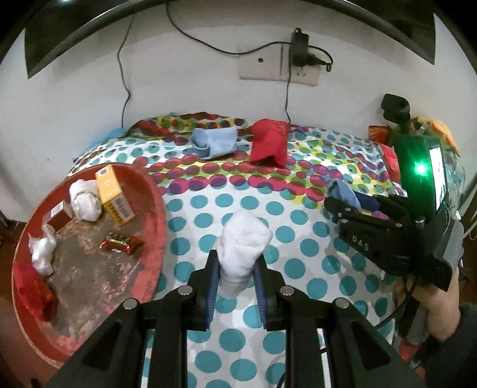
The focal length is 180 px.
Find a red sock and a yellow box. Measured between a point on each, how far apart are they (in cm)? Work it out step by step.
Red sock: pixel (270, 134), depth: about 28.8 cm
Yellow box: pixel (115, 202), depth: about 19.5 cm
Offset in the image plane: about 24.1 cm
Depth offset = 28.8 - 19.5 = 9.3 cm
Total distance = sqrt(offset in the image plane^2 + depth offset^2) = sqrt(24.1^2 + 9.3^2) = 25.8 cm
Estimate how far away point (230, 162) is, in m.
0.307
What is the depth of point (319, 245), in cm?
20.1
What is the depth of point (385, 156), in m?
0.297
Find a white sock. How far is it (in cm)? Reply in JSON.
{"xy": [246, 237], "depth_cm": 11.4}
